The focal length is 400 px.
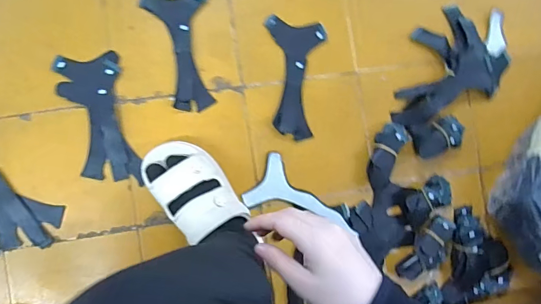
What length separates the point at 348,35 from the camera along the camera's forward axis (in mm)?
698

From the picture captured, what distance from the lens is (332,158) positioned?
677mm

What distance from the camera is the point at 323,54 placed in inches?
27.00

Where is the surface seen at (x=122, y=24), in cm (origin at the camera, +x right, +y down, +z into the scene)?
(-23.3, -19.9, 63.8)

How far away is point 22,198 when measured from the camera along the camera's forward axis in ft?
2.011

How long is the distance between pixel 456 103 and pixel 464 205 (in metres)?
0.182

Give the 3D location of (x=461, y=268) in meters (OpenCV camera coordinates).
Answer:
(0.320, 0.196, 0.668)

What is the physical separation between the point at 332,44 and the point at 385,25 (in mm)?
106

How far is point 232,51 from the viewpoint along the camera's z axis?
668 mm

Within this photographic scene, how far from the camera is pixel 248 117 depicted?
0.665m

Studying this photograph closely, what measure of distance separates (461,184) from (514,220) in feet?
0.320

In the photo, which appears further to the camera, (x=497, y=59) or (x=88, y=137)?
(x=497, y=59)

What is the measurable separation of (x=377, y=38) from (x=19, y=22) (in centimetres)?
57.9

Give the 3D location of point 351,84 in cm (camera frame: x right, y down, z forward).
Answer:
(13.8, -11.5, 69.1)

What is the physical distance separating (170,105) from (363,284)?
43.8cm

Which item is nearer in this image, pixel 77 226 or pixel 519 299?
pixel 77 226

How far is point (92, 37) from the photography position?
0.631 m

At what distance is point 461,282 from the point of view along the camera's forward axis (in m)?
0.674

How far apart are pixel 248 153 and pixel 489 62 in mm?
453

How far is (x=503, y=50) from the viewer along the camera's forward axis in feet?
2.365

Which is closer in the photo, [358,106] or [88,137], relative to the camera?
[88,137]
